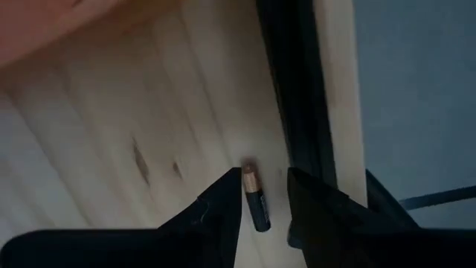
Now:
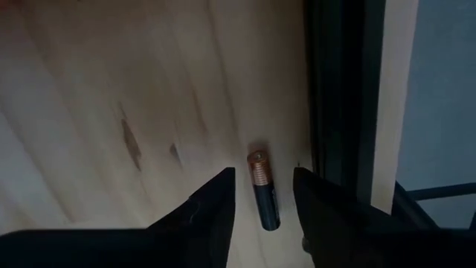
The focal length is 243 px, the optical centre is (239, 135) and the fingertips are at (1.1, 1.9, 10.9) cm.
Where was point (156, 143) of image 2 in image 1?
[161, 160]
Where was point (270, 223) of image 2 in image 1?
[261, 225]
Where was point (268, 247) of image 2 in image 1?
[261, 247]
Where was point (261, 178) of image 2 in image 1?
[251, 186]
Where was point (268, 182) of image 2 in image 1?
[257, 190]
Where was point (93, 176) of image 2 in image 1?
[110, 191]
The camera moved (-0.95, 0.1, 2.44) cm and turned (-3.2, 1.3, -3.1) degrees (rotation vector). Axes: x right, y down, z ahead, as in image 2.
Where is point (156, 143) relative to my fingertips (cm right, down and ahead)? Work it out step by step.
Match in image 1: (161, 160)
Lens distortion: small
Corrected for the turn = (161, 160) rotated by (3.2, -1.3, 3.1) degrees = (154, 142)
Disparity in x = 154 - 156 = -2 px, too small to triangulate
Depth by eye: about 11.3 cm
Right of the camera = (x - centre x) * depth / focal length = (156 - 239) * 11.3 / 243 = -3.9 cm
Down from the camera = (y - centre y) * depth / focal length = (143 - 135) * 11.3 / 243 = 0.4 cm
From the fingertips = (right, down, depth) - fingertips = (-3.9, 0.4, 11.3) - (1.1, 1.9, 10.9) = (-5.0, -1.5, 0.4) cm
Would the fingertips close on that exact spot? maybe
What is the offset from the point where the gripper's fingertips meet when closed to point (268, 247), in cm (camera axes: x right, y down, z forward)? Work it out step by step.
Match in image 1: (261, 247)
Lens distortion: small
Corrected for the turn = (261, 247) rotated by (3.2, -1.3, 3.1) degrees = (249, 232)
Disparity in x = 249 - 268 = -19 px
Pixels from centre = 249 - 239 = 10 px
Depth = (focal length * move right - pixels from centre * move ahead) / disparity = (243 * (-0.95) - 10 * 2.44) / (-19) = (-230.85 - 24.4) / (-19) = -255.25 / (-19) = 13.4 cm
Right of the camera = (x - centre x) * depth / focal length = (268 - 239) * 13.4 / 243 = 1.6 cm
Down from the camera = (y - centre y) * depth / focal length = (247 - 135) * 13.4 / 243 = 6.2 cm
From the fingertips = (right, down, depth) - fingertips = (1.6, 6.2, 13.4) - (1.1, 1.9, 10.9) = (0.5, 4.3, 2.5) cm
Would the fingertips close on that exact spot? no
